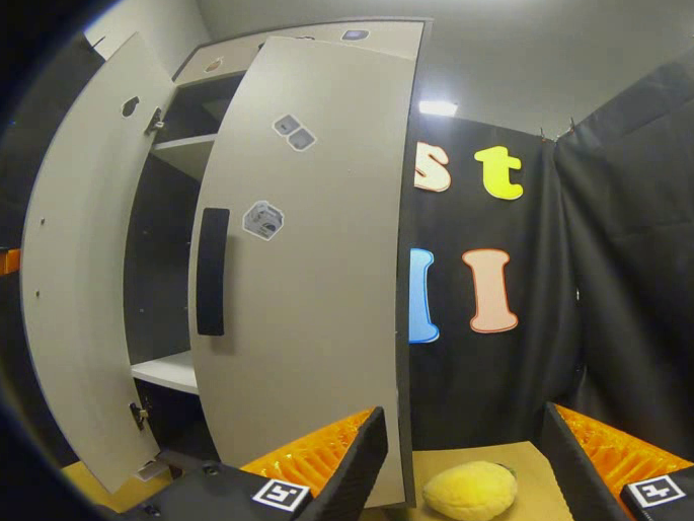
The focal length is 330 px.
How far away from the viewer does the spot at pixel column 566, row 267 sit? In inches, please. 35.5 inches from the camera.
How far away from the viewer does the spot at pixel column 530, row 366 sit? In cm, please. I'd estimate 87.6 centimeters.
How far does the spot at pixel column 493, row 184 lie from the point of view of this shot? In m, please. Close to 1.009 meters.
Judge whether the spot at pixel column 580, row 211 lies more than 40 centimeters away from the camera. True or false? true
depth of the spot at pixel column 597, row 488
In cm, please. The depth is 5.2 centimeters.
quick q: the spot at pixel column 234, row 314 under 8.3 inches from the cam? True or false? false
